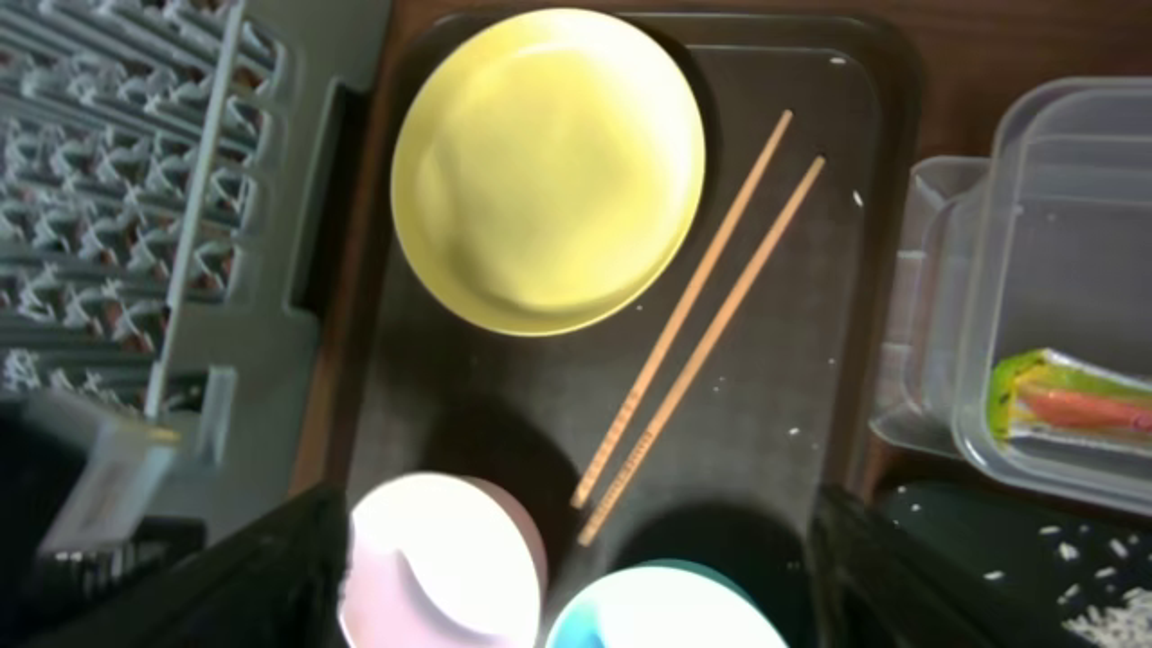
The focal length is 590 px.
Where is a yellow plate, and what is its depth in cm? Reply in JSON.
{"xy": [549, 159], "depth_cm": 34.4}
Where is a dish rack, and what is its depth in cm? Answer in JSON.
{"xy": [166, 92], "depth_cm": 42.0}
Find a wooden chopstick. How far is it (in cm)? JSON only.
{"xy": [769, 242], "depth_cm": 30.3}
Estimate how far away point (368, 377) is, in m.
0.37
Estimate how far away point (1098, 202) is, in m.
0.26
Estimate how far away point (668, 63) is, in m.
0.31
